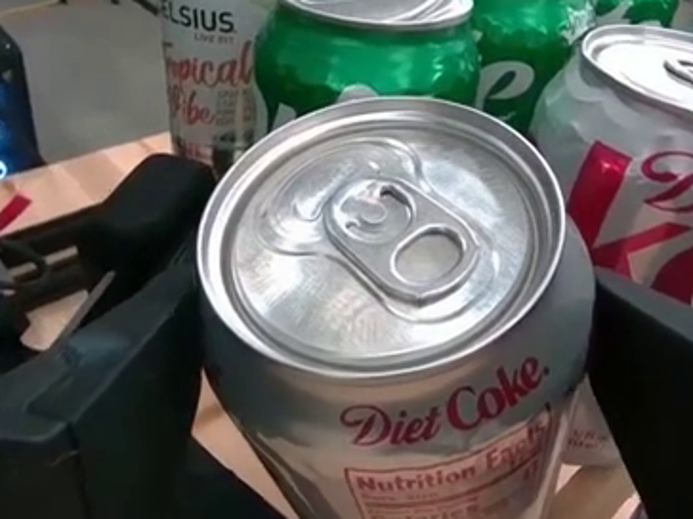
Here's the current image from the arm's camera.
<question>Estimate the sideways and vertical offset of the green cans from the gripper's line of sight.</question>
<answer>0.3 inches to the left; 1.6 inches up.</answer>
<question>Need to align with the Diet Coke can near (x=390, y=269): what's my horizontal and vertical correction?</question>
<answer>0.2 inches to the left; 0.6 inches up.</answer>
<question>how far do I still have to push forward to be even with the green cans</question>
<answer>About 2.5 inches.</answer>
